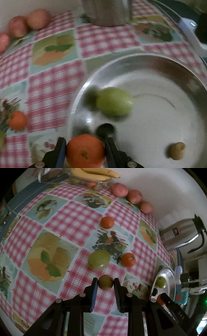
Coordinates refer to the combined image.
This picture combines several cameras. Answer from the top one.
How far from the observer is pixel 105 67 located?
18.8 cm

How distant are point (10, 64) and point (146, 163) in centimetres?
37.5

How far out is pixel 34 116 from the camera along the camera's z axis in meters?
0.194

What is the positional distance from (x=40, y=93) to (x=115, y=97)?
0.471 feet

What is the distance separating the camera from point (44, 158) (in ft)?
0.234

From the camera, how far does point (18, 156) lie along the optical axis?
0.522ft

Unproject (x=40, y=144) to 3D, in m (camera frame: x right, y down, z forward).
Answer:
(-0.101, 0.096, 0.168)

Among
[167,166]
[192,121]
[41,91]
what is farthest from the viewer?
[41,91]

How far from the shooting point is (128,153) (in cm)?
15.3

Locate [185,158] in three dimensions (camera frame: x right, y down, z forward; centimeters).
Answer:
(13.0, 10.0, 13.6)

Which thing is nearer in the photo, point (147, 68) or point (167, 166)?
point (167, 166)

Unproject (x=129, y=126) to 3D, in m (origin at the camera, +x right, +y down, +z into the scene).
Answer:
(0.039, 0.059, 0.172)

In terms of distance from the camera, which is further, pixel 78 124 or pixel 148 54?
pixel 148 54

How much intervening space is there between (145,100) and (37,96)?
190mm

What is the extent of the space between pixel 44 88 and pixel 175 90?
0.234 m

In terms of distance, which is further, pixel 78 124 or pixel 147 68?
pixel 147 68

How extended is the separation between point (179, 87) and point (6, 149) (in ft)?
1.104

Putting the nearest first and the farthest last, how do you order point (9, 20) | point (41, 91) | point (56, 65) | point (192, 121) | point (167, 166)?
point (167, 166) < point (192, 121) < point (41, 91) < point (56, 65) < point (9, 20)

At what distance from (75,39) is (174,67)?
0.691 feet

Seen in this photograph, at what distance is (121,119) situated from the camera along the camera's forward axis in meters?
0.178

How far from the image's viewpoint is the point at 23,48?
0.296 meters

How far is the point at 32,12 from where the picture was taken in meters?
0.301

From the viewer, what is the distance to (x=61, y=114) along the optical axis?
7.51 inches
